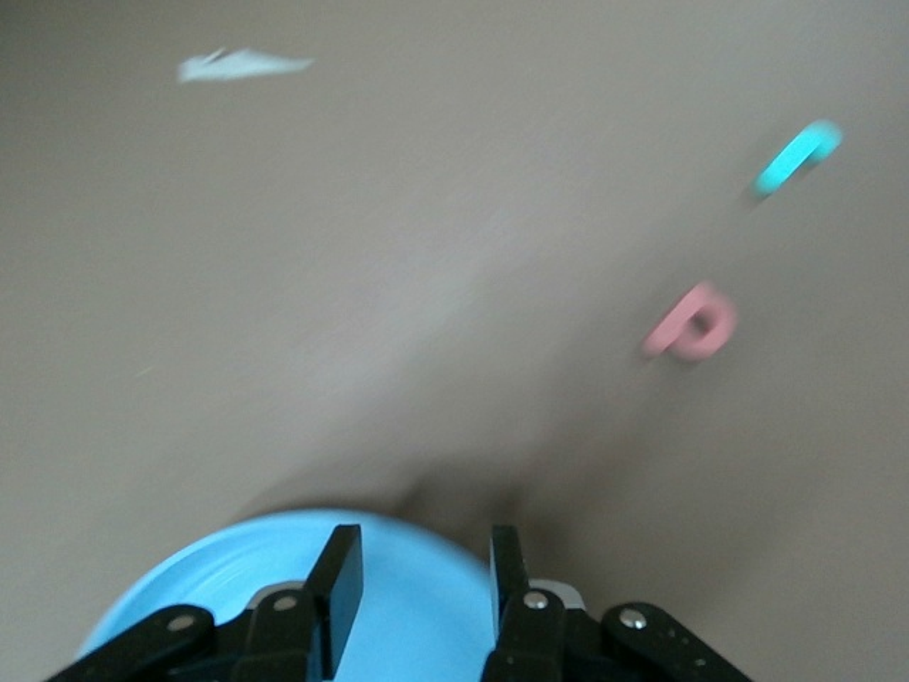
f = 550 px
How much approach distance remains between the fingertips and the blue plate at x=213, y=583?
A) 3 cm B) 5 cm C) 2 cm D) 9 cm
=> B)
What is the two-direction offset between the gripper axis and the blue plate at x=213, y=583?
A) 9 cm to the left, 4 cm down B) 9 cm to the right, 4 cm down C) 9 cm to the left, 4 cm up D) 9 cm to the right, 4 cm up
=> A)
